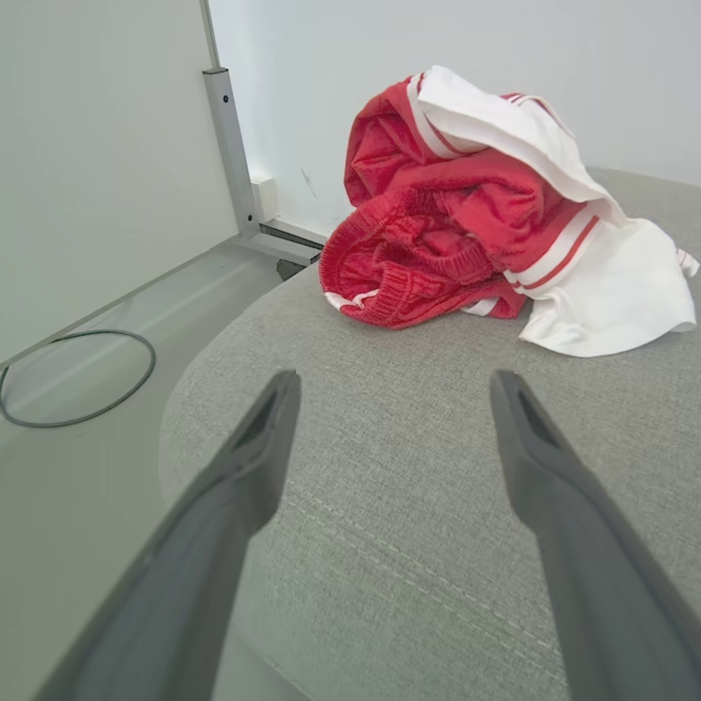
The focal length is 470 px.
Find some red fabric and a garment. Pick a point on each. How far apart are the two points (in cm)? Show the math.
Red fabric: at (417, 217), depth ≈ 28.2 cm
Garment: at (487, 227), depth ≈ 23.6 cm
Difference across the image ≈ 3.8 cm
Depth difference = 28.2 − 23.6 = 4.6 cm
Straight-line distance = √(difference across the image² + depth difference²) = √(3.8² + 4.6²) = 6.0 cm
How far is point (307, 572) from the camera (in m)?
0.22
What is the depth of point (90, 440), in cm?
73.8
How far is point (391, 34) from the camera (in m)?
0.69
